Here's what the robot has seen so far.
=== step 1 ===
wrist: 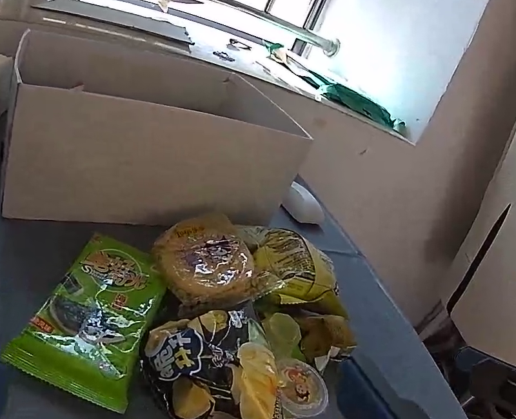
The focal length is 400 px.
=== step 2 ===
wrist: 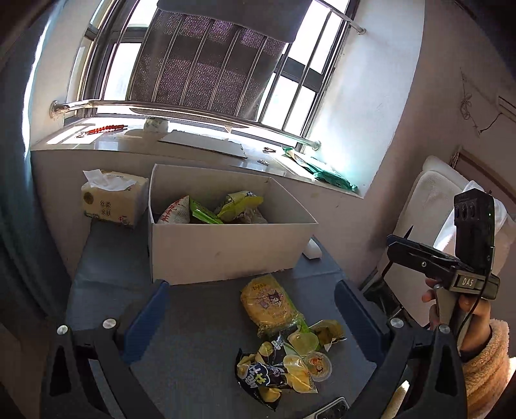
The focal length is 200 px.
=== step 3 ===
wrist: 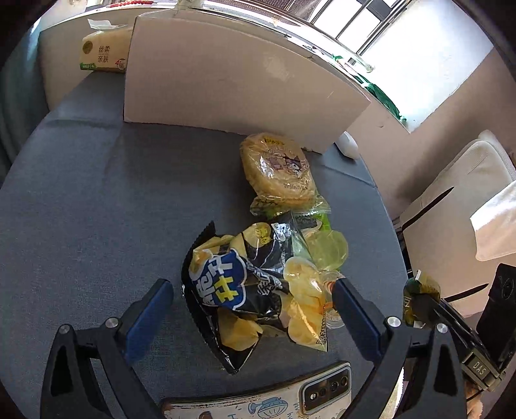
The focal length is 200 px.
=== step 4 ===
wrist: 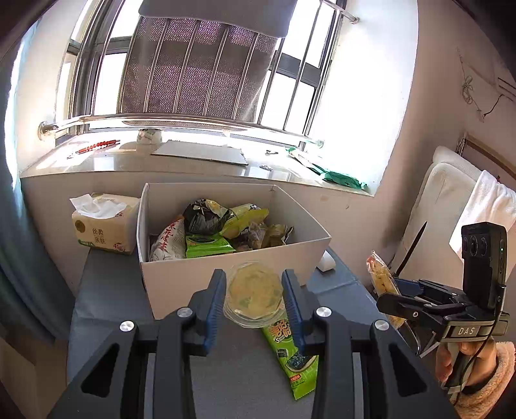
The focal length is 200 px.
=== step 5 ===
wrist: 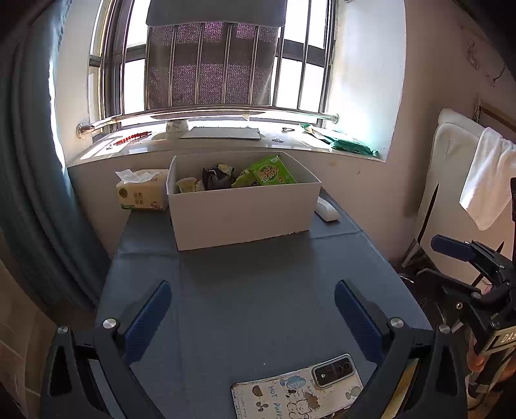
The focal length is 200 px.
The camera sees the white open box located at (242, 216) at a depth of 351 millimetres.
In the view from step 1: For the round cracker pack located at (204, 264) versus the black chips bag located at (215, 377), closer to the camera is the black chips bag.
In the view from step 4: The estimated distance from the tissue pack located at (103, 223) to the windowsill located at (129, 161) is 204 millimetres.
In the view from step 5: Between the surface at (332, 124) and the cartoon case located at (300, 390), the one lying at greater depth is the surface at (332, 124).
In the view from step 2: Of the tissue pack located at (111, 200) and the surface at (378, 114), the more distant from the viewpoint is the surface at (378, 114).
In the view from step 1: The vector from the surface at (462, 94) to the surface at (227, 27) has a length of 669 millimetres.
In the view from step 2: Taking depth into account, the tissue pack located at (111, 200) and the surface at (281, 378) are 393 millimetres apart.
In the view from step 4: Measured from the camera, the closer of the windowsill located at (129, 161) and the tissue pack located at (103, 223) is the tissue pack.
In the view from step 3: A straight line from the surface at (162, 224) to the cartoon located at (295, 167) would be 127 millimetres long.
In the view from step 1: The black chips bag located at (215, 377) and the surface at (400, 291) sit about 1114 millimetres from each other.
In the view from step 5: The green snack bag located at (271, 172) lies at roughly 423 millimetres from the camera.
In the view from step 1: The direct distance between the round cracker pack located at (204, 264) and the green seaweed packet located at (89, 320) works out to 98 millimetres.
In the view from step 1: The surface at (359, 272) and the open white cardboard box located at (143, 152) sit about 301 millimetres from each other.
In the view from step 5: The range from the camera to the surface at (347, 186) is 682 millimetres.
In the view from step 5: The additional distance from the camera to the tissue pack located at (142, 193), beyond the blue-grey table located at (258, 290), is 112 millimetres.
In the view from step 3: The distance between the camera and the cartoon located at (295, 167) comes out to 179 millimetres.
